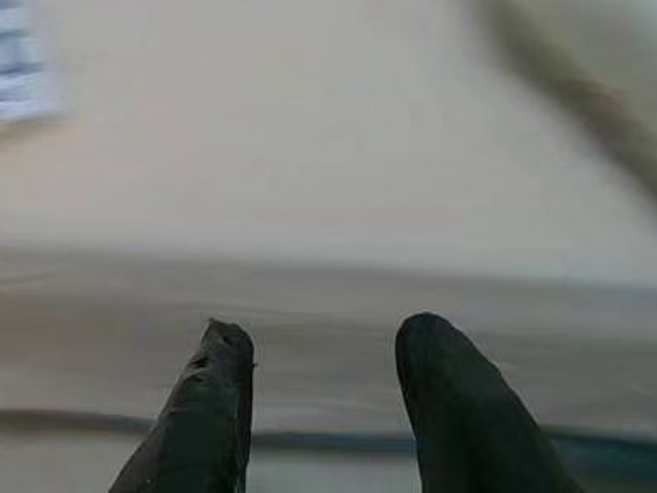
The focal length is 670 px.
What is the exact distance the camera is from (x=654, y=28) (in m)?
0.356

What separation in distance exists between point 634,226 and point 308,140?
0.606ft

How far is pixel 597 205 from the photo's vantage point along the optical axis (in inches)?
14.93

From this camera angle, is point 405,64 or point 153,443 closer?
point 153,443

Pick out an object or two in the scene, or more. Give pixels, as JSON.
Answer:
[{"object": "dark band", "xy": [646, 457]}]

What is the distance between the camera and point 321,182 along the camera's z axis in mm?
386

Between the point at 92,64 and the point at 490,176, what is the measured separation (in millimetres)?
263

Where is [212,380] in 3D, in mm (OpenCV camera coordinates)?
(-14, 17, 81)

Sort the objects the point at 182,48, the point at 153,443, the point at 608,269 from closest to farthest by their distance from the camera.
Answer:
1. the point at 153,443
2. the point at 608,269
3. the point at 182,48

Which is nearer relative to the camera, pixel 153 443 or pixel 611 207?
pixel 153 443

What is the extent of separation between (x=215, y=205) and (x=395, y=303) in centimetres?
12.1

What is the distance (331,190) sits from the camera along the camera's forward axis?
1.257ft

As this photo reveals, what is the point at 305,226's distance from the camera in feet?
1.238

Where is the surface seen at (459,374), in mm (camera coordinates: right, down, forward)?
(16, 16, 84)

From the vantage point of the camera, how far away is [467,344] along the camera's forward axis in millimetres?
93

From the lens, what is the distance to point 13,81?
0.415m

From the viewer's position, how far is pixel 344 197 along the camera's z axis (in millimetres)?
381
